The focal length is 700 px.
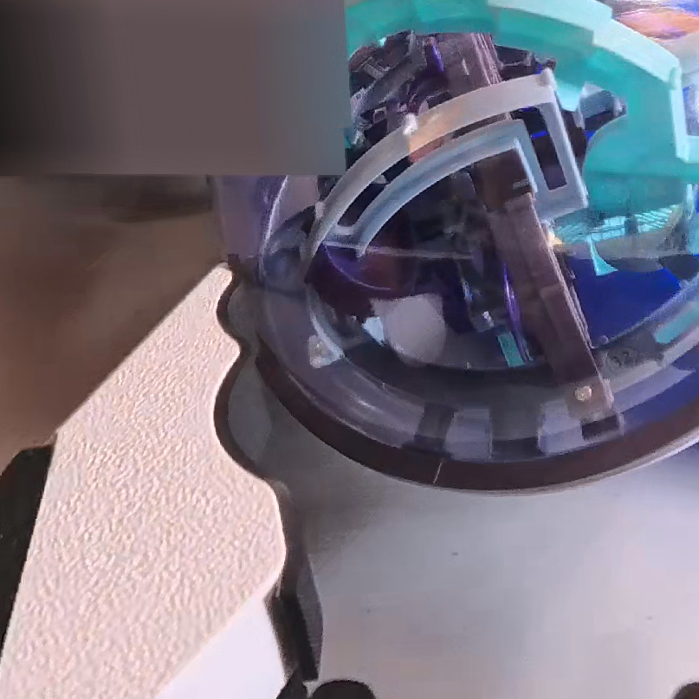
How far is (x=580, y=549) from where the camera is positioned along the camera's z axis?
19.1 cm

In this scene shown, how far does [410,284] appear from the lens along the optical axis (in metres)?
0.128

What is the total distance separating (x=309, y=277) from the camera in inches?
5.32

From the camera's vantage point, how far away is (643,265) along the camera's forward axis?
11.5 centimetres

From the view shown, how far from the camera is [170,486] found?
8.9 centimetres

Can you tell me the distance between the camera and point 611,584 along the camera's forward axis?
18.3 centimetres

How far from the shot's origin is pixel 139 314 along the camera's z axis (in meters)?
0.272

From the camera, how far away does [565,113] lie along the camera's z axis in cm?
11.4

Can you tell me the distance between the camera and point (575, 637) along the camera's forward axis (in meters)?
0.175
